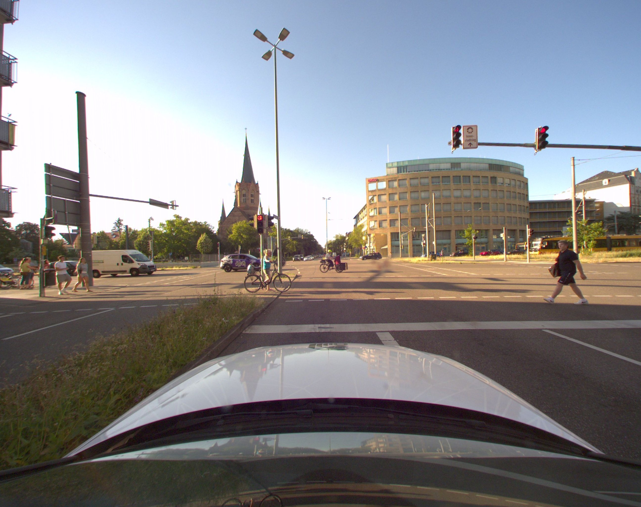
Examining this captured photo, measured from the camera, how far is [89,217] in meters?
14.7

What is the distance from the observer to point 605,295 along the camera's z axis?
298 inches

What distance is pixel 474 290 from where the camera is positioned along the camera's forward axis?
8.85 m

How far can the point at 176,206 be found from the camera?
22601mm

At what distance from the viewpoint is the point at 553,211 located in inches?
3027

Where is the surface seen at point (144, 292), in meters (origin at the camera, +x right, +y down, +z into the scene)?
(-8.48, 1.88, 11.26)

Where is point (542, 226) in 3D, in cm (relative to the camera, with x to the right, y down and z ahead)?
(6980, -822, 7695)

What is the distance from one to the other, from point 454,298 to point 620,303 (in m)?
3.98

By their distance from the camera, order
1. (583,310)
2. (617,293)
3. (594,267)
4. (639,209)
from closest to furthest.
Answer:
(583,310) → (617,293) → (594,267) → (639,209)

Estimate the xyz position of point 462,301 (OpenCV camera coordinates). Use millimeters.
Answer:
(3980, 1414, 6931)

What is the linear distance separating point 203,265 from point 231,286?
24332 millimetres

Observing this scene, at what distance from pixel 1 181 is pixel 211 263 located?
25.3 meters

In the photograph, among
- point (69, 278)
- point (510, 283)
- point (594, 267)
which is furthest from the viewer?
point (594, 267)

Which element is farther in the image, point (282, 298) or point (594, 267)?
point (594, 267)

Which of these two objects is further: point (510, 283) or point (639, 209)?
point (639, 209)

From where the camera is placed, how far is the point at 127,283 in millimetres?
15959

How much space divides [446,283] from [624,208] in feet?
357

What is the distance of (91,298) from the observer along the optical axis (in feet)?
33.2

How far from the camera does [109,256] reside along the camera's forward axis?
2166 centimetres

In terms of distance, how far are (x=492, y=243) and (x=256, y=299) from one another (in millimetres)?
73467

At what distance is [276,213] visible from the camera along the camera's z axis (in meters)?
14.4

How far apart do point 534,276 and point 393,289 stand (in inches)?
347

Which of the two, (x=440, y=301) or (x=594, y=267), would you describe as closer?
(x=440, y=301)
